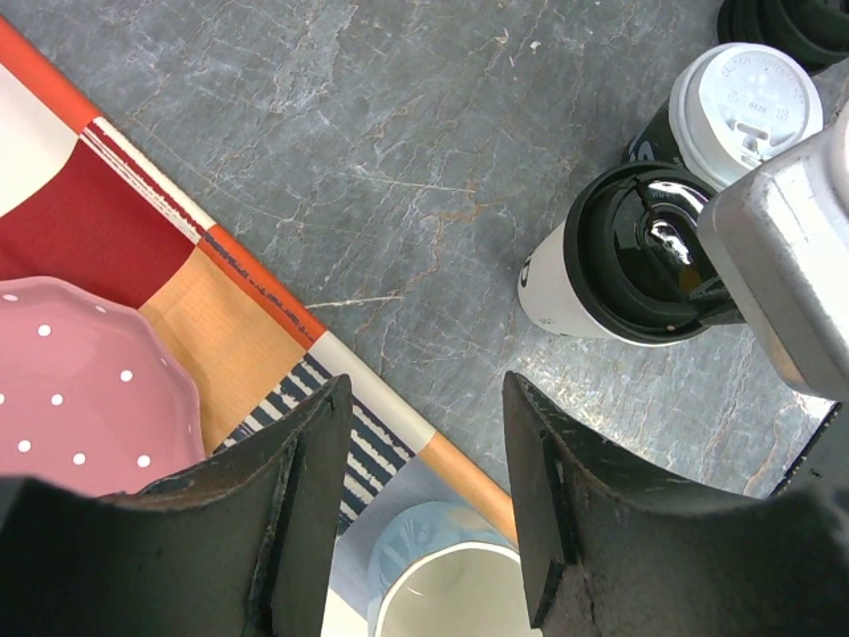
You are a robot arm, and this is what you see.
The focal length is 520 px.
Suppose you drive the end effector forward by 10 centimetres. Would you still come up short of the white sip lid at pixel (744, 102)? Answer yes or no.
Yes.
Is the white sip lid at pixel (744, 102) on the gripper's right or left side?
Right.
